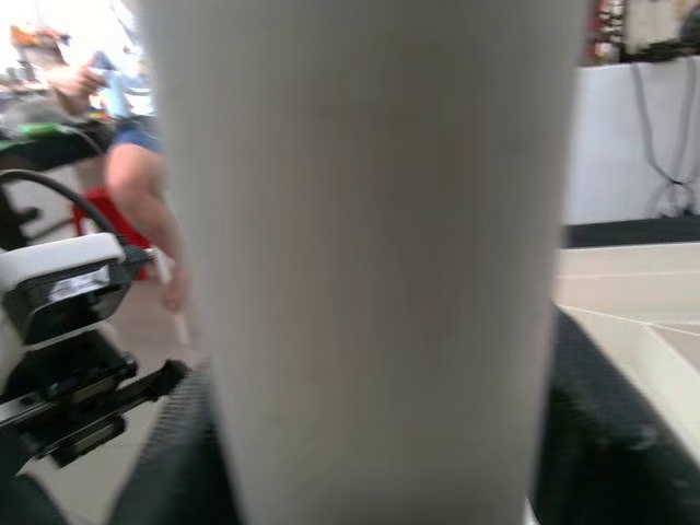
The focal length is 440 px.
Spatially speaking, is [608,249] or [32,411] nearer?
[32,411]

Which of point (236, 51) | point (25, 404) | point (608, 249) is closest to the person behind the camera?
point (236, 51)

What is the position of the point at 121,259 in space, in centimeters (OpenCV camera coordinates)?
(-10.0, 0.1, 19.4)

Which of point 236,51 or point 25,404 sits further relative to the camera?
point 25,404

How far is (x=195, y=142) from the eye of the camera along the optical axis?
1.84 inches

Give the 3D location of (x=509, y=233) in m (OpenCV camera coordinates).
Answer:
(0.017, -0.003, 0.047)

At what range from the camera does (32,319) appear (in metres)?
0.176

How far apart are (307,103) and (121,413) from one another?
0.811 feet

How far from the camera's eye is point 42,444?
0.205 metres

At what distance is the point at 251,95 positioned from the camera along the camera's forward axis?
0.042 meters

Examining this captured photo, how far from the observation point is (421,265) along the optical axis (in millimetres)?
47

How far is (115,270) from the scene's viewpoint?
0.625ft

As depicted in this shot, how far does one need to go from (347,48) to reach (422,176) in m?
0.014

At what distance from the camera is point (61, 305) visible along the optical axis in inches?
7.12

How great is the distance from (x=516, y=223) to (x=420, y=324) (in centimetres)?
1.5

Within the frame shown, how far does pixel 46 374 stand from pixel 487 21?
0.782 feet

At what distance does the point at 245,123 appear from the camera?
4.3 cm
